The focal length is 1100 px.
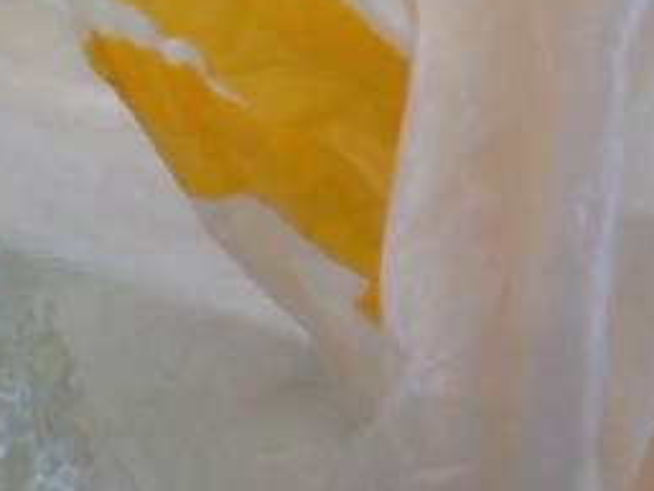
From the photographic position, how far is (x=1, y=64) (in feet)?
1.010

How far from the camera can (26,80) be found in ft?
1.009

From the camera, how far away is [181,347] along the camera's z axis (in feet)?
1.010

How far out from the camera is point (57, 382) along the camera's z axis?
0.992ft

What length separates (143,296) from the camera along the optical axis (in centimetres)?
30.9

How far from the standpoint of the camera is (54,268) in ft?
1.007

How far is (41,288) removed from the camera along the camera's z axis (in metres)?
0.306
